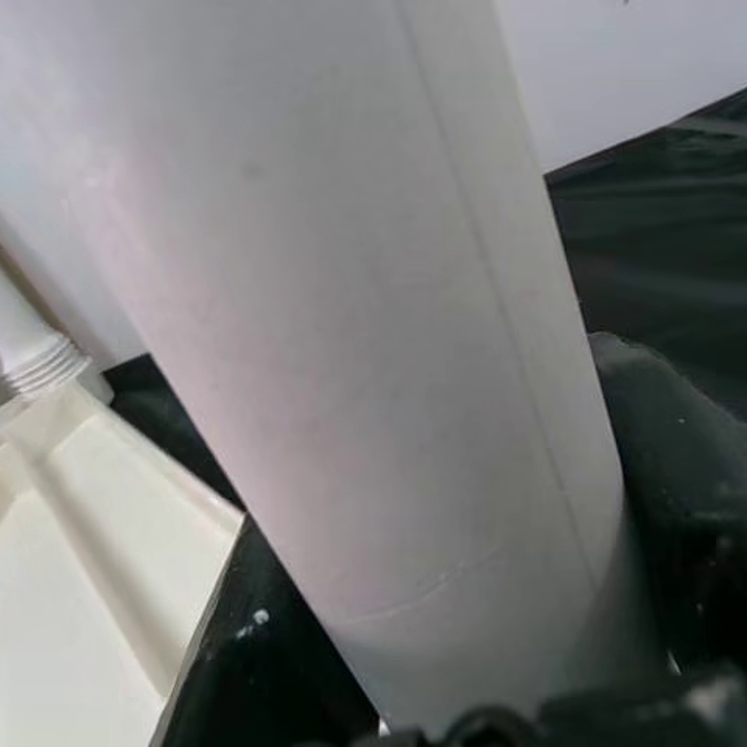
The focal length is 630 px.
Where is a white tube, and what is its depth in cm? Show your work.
Location: (308, 201)
Edge pixels: (187, 403), (542, 188)
Span in the image = sqrt((542 - 187)**2 + (403 - 188)**2) = 415 px
Actual span ~ 4.0 cm
Distance = focal length * actual span / span in the image = 630 * 4.0 / 415 = 6.1 cm
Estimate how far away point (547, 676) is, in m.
0.060
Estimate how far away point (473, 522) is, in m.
0.054
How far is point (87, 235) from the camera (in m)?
0.061
